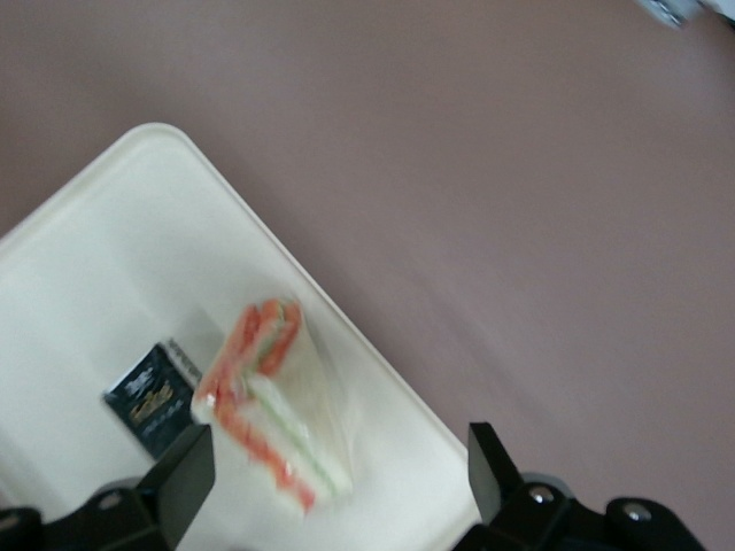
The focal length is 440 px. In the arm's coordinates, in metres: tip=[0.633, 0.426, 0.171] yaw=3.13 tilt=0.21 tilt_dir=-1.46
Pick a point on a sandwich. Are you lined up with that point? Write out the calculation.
Sandwich: pixel (271, 400)
Where the gripper would land: (367, 366)
Error right in the picture: about -0.062 m
Error up in the picture: about -0.017 m
Picture right, in the arm's axes = (cos(yaw), sin(yaw)) = (cos(3.13), sin(3.13)) = (-1.000, 0.012)
Picture up, in the arm's axes = (-sin(yaw), cos(yaw)) = (-0.012, -1.000)
Move = error right * picture right + error up * picture up = -0.062 * (-1.000, 0.012) + (-0.017) * (-0.012, -1.000) = (0.062, 0.016) m
Target = tip + move = (0.633, 0.426) + (0.062, 0.016) = (0.695, 0.442) m
Distance to move = sqrt(0.062^2 + 0.016^2) = 0.064 m
Lined up (within 0.02 m)? 0.064 >= 0.02, so no
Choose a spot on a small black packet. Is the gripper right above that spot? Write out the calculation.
Small black packet: pixel (151, 397)
Where the gripper would land: (367, 366)
Error right in the picture: about -0.148 m
Error up in the picture: about -0.016 m
Picture right, in the arm's axes = (cos(yaw), sin(yaw)) = (cos(3.13), sin(3.13)) = (-1.000, 0.012)
Picture up, in the arm's axes = (-sin(yaw), cos(yaw)) = (-0.012, -1.000)
Move = error right * picture right + error up * picture up = -0.148 * (-1.000, 0.012) + (-0.016) * (-0.012, -1.000) = (0.148, 0.014) m
Target = tip + move = (0.633, 0.426) + (0.148, 0.014) = (0.781, 0.440) m
Distance to move = sqrt(0.148^2 + 0.014^2) = 0.149 m
Lined up (within 0.02 m)? 0.149 >= 0.02, so no
